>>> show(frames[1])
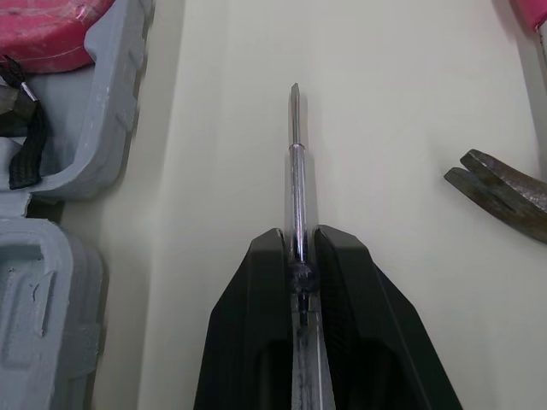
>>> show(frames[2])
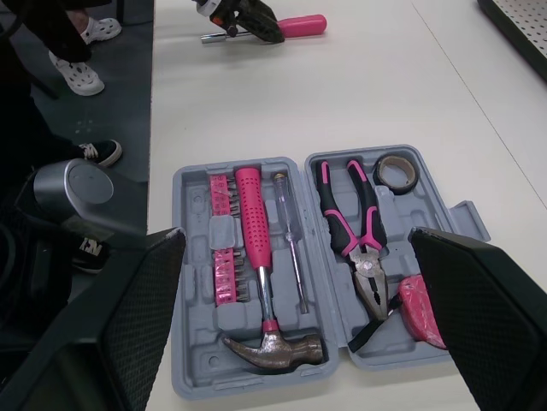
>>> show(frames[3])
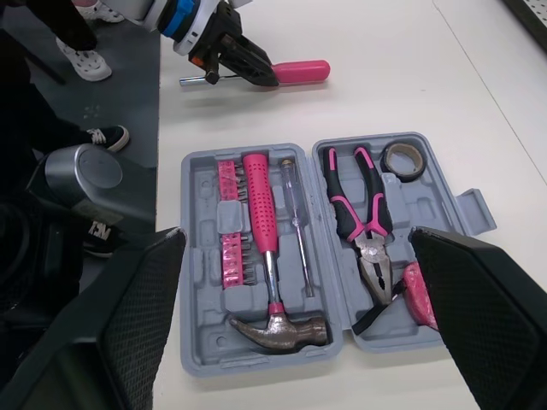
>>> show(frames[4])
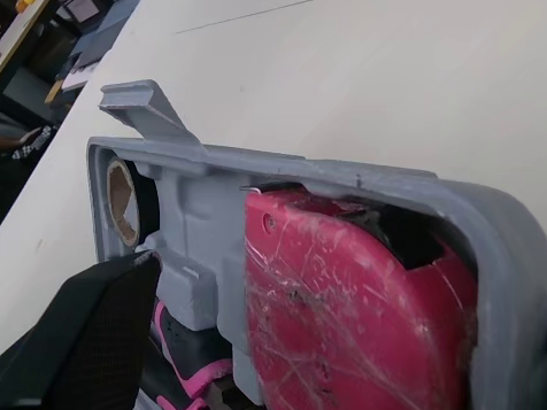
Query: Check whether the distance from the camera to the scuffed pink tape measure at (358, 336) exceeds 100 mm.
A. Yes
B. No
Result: B
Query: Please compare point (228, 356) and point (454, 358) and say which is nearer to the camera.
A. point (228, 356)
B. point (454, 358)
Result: B
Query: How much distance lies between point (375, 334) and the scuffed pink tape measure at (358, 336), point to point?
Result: 4 mm.
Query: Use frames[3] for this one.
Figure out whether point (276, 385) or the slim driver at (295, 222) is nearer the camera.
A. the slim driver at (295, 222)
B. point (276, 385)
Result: B
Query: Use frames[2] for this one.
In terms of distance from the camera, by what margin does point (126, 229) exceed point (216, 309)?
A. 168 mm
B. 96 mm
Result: A
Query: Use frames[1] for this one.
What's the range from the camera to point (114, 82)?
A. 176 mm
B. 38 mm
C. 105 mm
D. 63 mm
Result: C
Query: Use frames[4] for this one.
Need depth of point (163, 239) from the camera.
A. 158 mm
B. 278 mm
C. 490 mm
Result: A
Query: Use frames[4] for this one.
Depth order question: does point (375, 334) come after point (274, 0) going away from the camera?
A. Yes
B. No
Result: B
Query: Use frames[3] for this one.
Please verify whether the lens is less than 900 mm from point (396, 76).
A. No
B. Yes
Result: B
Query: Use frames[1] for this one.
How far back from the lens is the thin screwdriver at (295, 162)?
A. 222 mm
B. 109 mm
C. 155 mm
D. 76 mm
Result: B
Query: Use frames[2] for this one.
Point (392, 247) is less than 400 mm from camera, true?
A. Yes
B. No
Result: A
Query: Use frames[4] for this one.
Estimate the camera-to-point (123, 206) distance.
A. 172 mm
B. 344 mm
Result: A
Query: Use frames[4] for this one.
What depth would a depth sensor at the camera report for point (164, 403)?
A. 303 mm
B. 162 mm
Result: B
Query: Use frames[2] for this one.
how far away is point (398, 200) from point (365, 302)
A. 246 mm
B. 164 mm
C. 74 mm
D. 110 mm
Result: D
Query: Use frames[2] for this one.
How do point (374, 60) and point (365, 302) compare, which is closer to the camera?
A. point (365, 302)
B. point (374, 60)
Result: A
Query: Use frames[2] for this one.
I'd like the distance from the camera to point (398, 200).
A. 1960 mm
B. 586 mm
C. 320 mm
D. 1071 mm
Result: C
